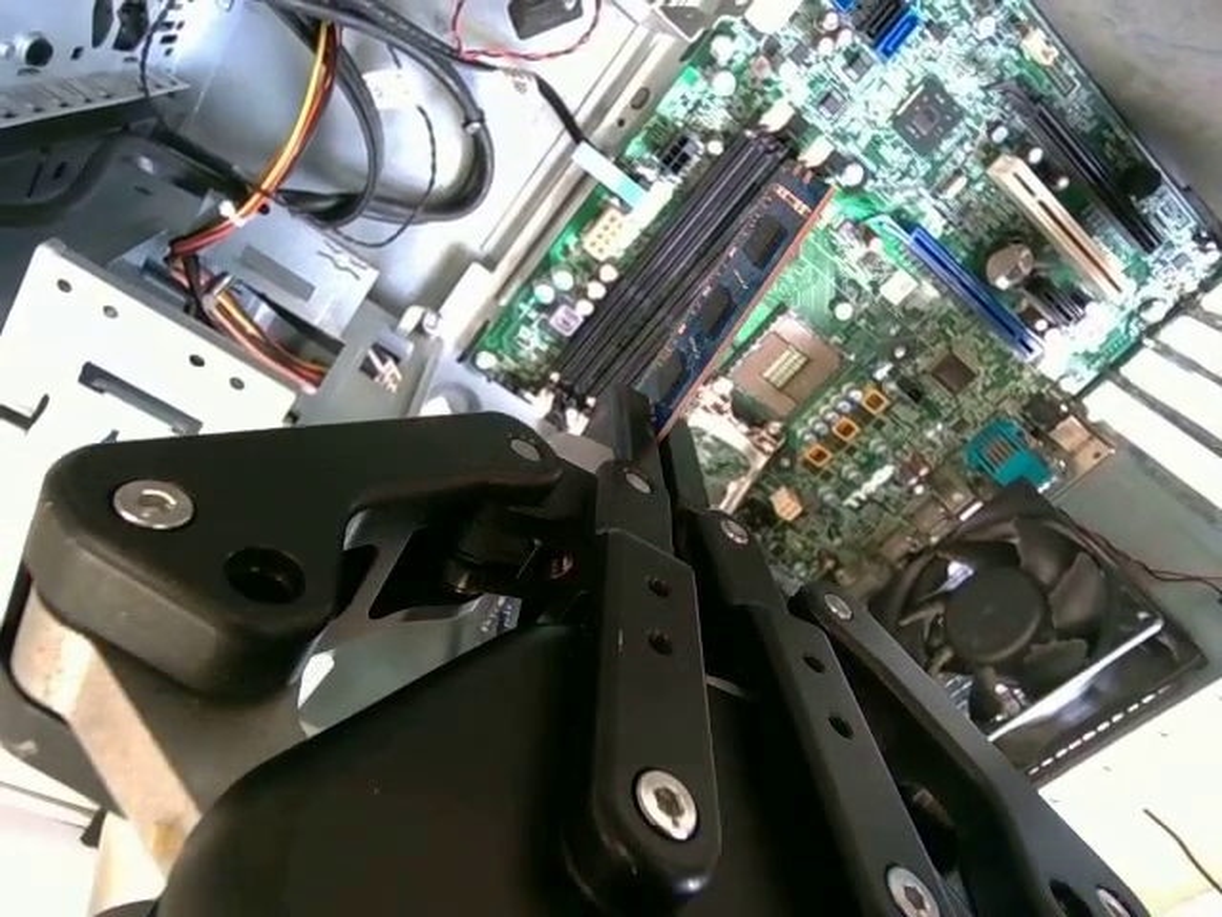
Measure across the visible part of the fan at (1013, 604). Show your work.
Physical size ≈ 10.3 cm
Endpoints: (949, 534), (1127, 729)
Size in the image = √((1127 - 949)² + (729 - 534)²) = 264 px
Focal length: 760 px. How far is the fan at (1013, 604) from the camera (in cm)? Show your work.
Depth = focal length · physical size / size in the image = 760 · 10.3 / 264 = 29.7 cm
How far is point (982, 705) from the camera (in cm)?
29.1
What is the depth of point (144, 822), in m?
0.061
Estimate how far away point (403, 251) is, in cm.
32.5
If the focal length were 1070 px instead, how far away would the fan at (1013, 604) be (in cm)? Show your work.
Depth = focal length · physical size / size in the image = 1070 · 10.3 / 264 = 41.7 cm
